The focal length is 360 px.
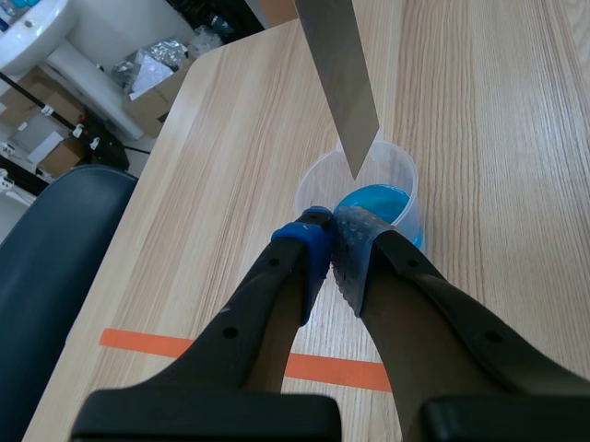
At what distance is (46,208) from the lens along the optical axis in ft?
1.722

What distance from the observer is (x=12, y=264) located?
0.492 m

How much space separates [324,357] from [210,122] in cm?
41.0

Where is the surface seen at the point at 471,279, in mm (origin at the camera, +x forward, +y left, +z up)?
(281, -135, -41)

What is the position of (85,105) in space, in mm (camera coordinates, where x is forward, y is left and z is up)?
(2108, 1250, 719)

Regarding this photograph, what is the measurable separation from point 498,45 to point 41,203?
0.630m

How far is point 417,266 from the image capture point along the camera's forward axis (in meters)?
0.090

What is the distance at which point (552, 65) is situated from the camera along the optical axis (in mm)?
344

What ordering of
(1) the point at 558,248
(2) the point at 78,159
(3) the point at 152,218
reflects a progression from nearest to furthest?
(1) the point at 558,248
(3) the point at 152,218
(2) the point at 78,159

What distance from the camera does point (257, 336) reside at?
0.222 feet

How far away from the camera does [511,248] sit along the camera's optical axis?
0.279m

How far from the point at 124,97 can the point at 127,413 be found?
249.1 cm

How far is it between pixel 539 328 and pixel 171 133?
1.849ft

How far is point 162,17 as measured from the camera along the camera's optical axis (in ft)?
7.106

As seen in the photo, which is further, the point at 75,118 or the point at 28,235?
the point at 75,118

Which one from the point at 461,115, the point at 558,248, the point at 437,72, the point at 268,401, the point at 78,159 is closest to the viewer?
the point at 268,401

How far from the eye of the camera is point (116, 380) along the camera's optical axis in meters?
0.388

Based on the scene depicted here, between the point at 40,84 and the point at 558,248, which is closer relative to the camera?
the point at 558,248

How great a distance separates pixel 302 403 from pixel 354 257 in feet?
0.235

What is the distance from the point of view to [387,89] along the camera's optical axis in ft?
1.400

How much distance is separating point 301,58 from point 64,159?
1896mm

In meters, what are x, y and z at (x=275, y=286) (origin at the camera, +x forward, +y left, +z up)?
(0.082, 0.005, -0.013)

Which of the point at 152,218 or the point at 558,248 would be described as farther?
the point at 152,218
